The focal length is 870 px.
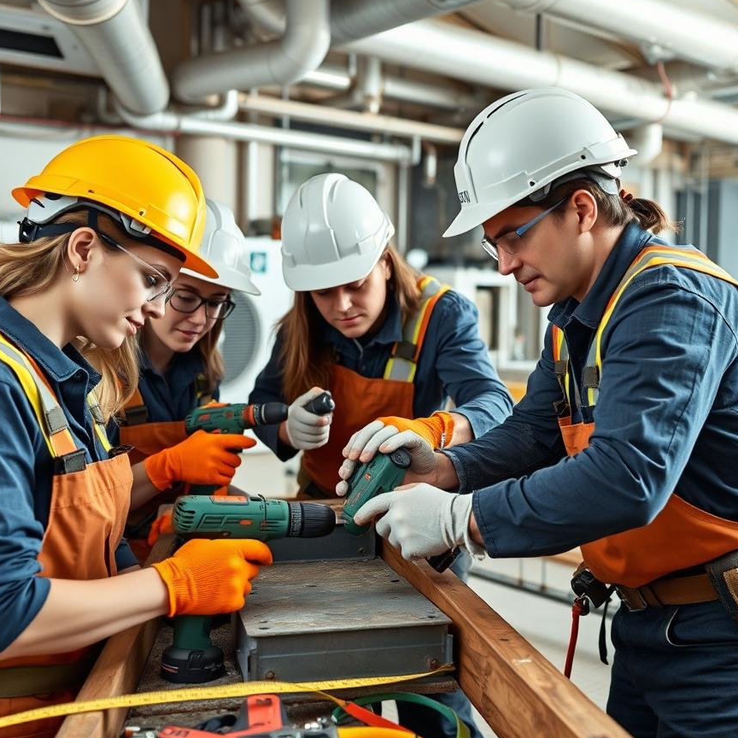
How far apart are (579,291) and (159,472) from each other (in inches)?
38.0

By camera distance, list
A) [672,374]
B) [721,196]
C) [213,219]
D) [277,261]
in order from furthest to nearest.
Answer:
[721,196]
[277,261]
[213,219]
[672,374]

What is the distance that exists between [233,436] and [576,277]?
85 centimetres

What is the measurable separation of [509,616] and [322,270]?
2174 millimetres

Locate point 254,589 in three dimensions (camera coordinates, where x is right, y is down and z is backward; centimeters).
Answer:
(-18, 34, -135)

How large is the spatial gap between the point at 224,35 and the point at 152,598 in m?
3.84

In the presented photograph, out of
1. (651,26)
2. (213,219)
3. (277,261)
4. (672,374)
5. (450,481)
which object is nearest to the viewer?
(672,374)

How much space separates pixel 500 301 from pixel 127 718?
4610 millimetres

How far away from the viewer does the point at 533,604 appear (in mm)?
3831

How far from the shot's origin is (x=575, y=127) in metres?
1.28

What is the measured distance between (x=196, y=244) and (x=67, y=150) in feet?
0.73

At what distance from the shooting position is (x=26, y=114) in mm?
4207

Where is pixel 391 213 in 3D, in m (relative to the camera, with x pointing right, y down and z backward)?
(0.15, -1.01, -5.63)

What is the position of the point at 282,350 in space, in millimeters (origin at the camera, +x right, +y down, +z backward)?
(-223, -48, -2244)

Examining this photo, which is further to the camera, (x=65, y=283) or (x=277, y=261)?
(x=277, y=261)

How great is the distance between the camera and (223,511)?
134cm

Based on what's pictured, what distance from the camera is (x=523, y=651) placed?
1074mm

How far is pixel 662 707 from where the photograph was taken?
4.21 feet

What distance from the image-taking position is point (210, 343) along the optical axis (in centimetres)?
217

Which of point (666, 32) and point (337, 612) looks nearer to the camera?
point (337, 612)

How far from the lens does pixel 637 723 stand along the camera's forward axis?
1.42 m

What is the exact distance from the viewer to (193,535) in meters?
1.48

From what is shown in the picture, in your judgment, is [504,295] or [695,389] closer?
[695,389]
